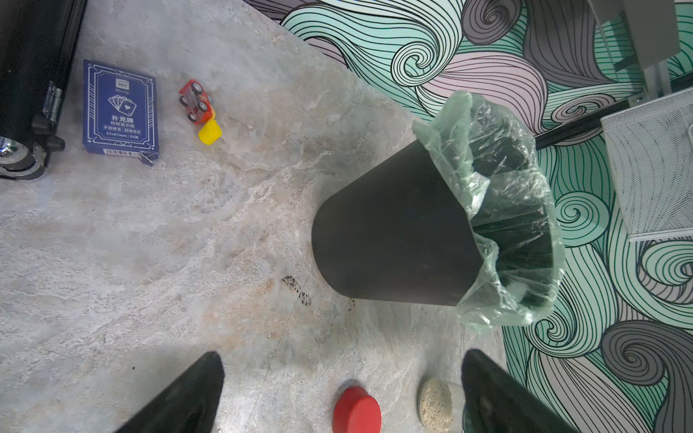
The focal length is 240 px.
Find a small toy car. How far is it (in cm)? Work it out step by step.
Position in the image: (196, 100)
Edge pixels: (188, 118), (212, 106)
Size in the image = √((212 - 188)² + (118 - 106)²) = 27 px
Actual size ≈ 3.4 cm
Depth = focal length × actual size / size in the image = 240 × 3.4 / 27 = 30.2 cm
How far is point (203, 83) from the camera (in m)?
0.336
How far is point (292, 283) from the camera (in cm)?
35.3
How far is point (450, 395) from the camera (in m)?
0.455
